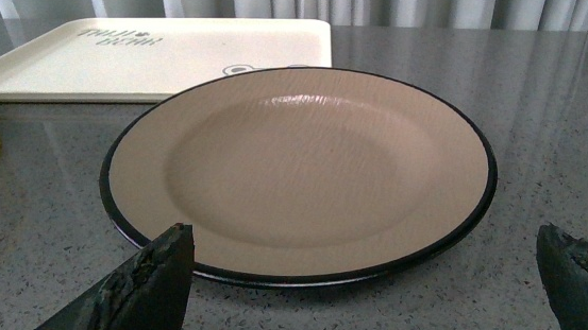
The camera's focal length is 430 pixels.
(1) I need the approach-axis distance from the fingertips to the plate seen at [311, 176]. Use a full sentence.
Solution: Counting only the direction the gripper points, the plate seen at [311, 176] is ahead of the jaw tips by 15.4 centimeters.
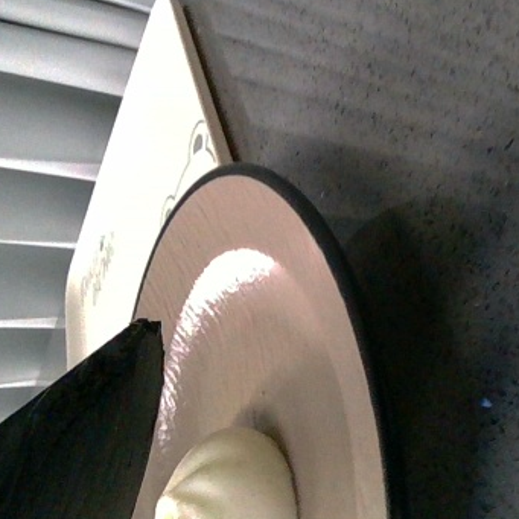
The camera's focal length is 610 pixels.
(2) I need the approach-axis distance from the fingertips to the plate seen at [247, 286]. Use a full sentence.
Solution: Counting only the direction the gripper points, the plate seen at [247, 286] is ahead of the jaw tips by 11.7 centimeters.
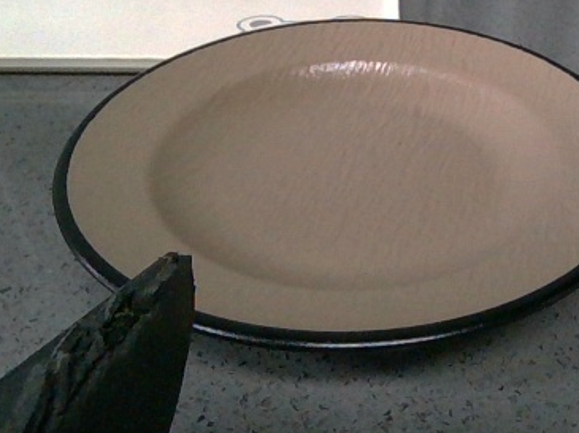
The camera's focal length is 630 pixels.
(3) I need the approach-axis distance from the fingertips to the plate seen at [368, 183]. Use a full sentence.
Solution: Counting only the direction the gripper points, the plate seen at [368, 183] is ahead of the jaw tips by 15.4 centimeters.
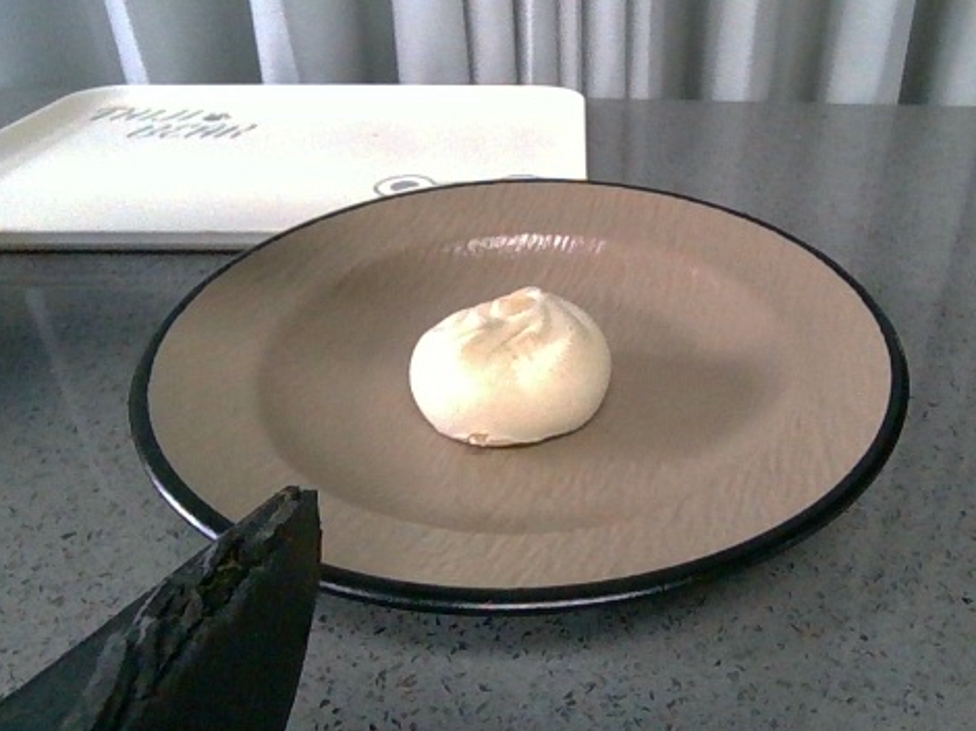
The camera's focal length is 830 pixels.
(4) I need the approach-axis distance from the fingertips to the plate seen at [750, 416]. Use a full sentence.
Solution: Counting only the direction the gripper points, the plate seen at [750, 416] is ahead of the jaw tips by 12.5 centimeters.
